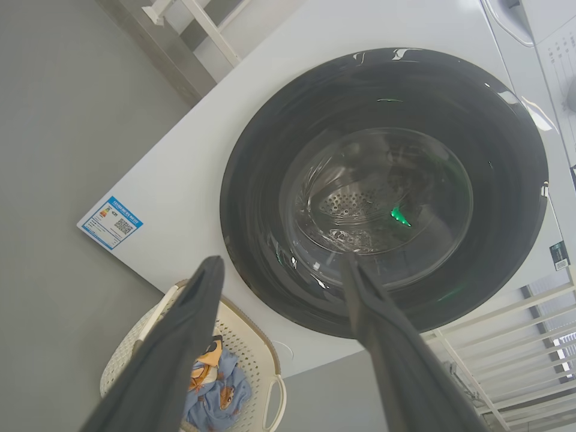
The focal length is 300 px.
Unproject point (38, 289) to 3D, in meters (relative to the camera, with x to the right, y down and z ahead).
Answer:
(-0.385, 0.114, 0.455)

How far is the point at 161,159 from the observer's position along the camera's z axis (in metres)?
0.442

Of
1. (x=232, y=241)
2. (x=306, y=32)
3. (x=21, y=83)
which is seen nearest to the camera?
(x=306, y=32)

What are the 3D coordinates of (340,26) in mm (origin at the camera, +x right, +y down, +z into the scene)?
(60, -217, 332)

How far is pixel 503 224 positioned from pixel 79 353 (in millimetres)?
670

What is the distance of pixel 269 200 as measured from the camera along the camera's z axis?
0.458 meters

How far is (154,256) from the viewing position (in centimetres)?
55.3

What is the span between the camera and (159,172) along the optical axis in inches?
17.91

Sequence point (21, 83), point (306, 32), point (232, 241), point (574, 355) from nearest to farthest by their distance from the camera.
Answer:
point (306, 32) < point (232, 241) < point (21, 83) < point (574, 355)

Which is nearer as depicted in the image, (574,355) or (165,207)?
(165,207)

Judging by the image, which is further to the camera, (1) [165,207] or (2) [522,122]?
(1) [165,207]

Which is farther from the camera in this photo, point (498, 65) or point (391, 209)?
point (391, 209)

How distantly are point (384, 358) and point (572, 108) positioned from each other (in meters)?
0.480

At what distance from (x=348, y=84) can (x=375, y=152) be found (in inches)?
5.11

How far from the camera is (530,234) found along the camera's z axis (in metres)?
0.430

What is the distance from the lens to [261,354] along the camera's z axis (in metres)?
0.616

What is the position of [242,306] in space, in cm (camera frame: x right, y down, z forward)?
(-9.2, 18.4, 61.0)

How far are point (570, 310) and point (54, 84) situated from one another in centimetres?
218.6

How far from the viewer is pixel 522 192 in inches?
16.13

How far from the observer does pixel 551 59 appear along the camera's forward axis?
0.341m

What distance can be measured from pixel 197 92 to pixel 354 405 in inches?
45.80

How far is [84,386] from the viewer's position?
0.439 metres

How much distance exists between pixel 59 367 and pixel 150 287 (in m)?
0.209
